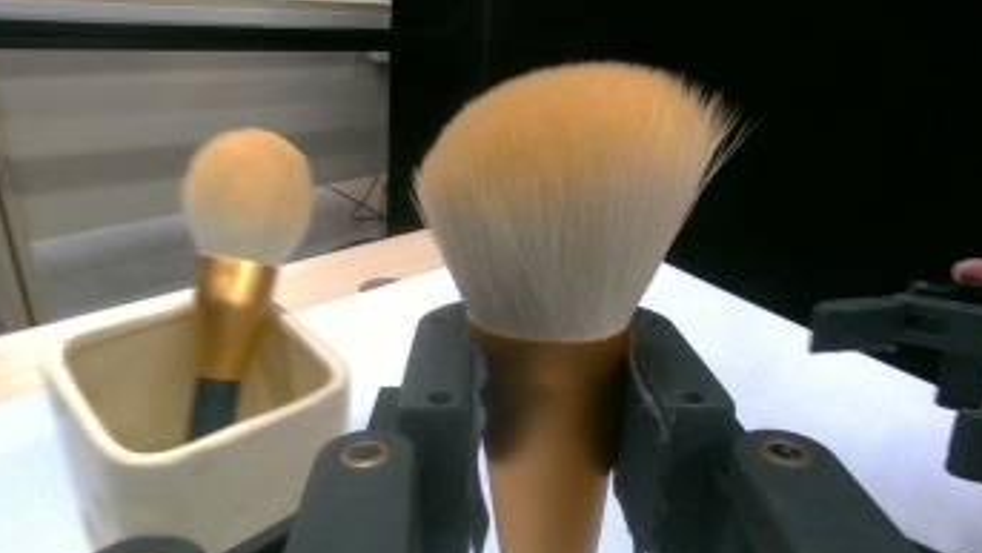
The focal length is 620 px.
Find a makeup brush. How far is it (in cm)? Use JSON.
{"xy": [571, 161], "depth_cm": 7.3}
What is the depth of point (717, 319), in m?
0.533
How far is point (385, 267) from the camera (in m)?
0.557
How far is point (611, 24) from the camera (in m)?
1.209
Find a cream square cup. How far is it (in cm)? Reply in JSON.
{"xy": [210, 488], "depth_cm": 18.6}
